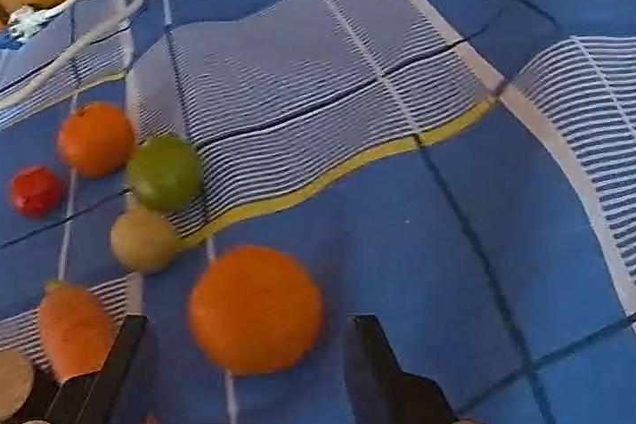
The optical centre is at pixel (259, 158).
Please provide the camera-relative position of the carrot as an (x, y, z) triple in inches, using the convention x right, y down, z forward.
[-2.4, 2.1, 7.3]
